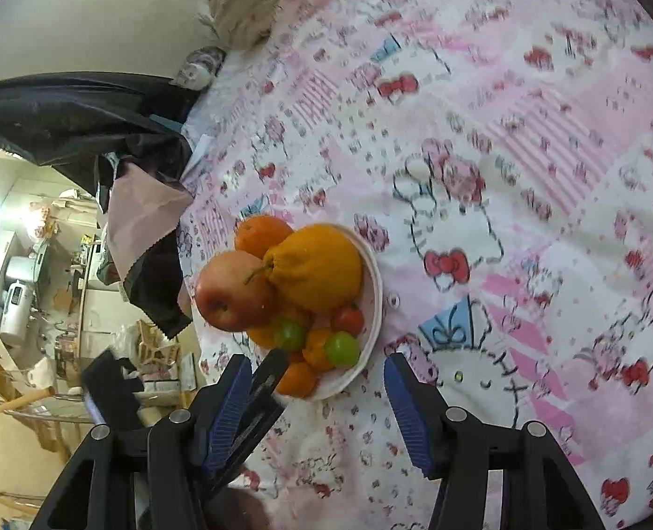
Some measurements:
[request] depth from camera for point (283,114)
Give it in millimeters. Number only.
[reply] 464
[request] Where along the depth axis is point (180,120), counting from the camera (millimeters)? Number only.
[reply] 1139
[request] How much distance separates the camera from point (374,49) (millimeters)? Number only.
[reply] 315
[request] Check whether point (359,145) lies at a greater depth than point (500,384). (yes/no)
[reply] Yes.
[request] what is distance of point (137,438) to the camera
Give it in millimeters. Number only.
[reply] 62
